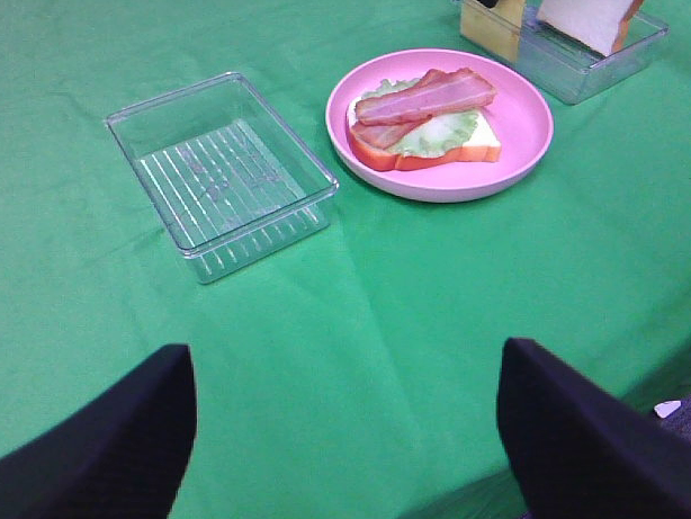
Which one is farther, camera-wise: the spot at pixel (x=332, y=264) or the spot at pixel (x=297, y=374)?
A: the spot at pixel (x=297, y=374)
B: the spot at pixel (x=332, y=264)
B
Estimate how far from the lens the spot at pixel (x=602, y=90) is.
A: 0.396 meters
B: 0.586 meters
C: 1.287 meters
D: 0.868 meters
B
Which object has the greater depth, the spot at pixel (x=371, y=507) or the spot at pixel (x=437, y=217)?
A: the spot at pixel (x=437, y=217)
B: the spot at pixel (x=371, y=507)
A
